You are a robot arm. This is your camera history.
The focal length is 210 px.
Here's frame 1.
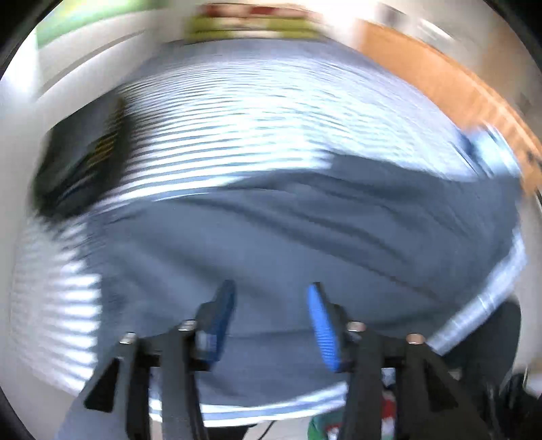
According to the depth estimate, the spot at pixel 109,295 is 18.2 cm from the camera.
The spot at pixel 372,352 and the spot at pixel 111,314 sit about 25.4 cm from each other.
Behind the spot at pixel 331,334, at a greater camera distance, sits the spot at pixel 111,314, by 9.8 cm.
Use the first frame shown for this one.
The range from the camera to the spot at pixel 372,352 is 5.7 cm.
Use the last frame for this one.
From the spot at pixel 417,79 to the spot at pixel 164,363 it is 120.6 cm.
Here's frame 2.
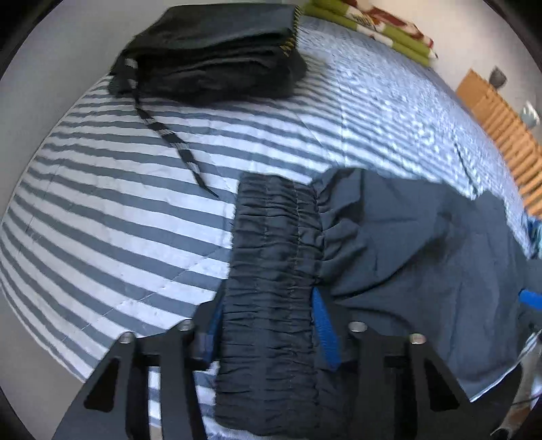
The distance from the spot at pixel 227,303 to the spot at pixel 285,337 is 3.6 cm.
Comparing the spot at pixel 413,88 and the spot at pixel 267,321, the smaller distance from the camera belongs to the spot at pixel 267,321.
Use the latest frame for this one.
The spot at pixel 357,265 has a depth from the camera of 13.5 cm.
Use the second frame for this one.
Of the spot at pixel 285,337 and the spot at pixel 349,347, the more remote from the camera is the spot at pixel 285,337.
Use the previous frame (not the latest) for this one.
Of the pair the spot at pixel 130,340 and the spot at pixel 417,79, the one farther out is the spot at pixel 417,79.
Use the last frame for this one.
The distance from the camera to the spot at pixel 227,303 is 10.3 cm.
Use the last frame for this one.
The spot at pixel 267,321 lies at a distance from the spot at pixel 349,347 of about 5.0 cm.
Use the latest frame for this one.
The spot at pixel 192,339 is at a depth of 7.0 cm.
